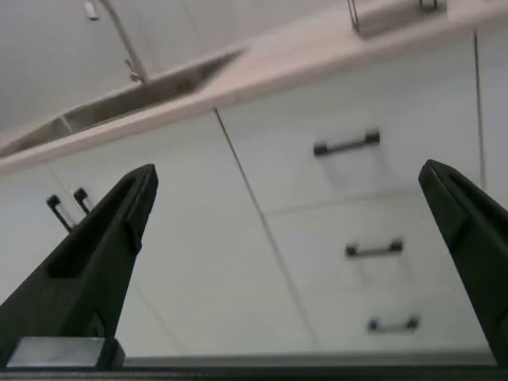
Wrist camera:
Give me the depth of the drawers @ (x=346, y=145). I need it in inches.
The depth is 21.1 in.
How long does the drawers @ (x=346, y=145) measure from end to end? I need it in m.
0.361 m.
